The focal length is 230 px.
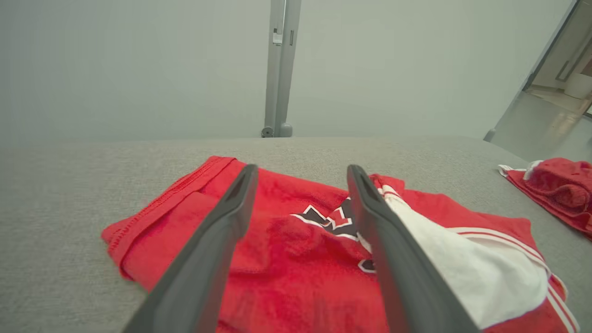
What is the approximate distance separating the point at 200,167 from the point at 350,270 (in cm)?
17.4

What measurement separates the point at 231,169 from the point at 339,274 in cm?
14.9

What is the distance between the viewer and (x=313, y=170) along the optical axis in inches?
11.04

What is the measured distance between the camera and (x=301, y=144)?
327mm

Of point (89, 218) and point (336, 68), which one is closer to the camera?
point (89, 218)

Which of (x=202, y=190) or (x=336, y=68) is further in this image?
(x=336, y=68)

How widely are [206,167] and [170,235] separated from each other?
0.288 feet

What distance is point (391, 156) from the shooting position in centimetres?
35.3

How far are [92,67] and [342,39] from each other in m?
0.58

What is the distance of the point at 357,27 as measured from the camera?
1.916 ft

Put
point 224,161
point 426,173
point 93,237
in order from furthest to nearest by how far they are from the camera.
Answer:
point 426,173, point 224,161, point 93,237

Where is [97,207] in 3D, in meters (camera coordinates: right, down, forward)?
(-0.170, 0.041, 0.185)

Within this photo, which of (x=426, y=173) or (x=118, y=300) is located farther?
(x=426, y=173)

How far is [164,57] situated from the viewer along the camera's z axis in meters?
0.50

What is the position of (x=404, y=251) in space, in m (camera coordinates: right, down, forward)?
(0.033, 0.028, 0.068)

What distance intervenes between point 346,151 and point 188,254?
29.0 centimetres

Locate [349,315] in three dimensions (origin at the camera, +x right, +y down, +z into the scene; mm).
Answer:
(35, 102, 146)

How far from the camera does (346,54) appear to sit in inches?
24.32

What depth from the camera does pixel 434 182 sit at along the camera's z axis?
0.31 meters

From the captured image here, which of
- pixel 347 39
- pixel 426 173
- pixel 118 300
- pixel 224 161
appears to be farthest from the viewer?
pixel 347 39

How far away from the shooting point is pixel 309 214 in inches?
8.15

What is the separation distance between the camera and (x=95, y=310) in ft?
0.42

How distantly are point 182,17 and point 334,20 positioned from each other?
0.35m
